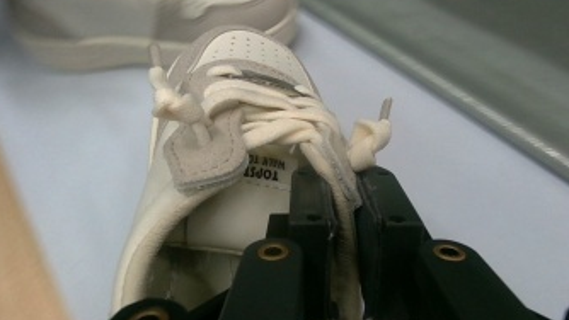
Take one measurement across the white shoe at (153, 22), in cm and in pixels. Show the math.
Actual size ≈ 15.4 cm
Opposite edges: (14, 22), (295, 22)
Size in pixels = 295 − 14 = 281 px
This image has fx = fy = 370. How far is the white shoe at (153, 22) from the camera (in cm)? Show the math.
Distance from the camera = focal length × actual size ÷ size in pixels = 370 × 15.4 ÷ 281 = 20.3 cm
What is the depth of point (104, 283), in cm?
14.7
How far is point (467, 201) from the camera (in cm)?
16.7
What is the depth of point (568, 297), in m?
0.142
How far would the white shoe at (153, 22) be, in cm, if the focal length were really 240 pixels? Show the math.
Distance from the camera = focal length × actual size ÷ size in pixels = 240 × 15.4 ÷ 281 = 13.2 cm
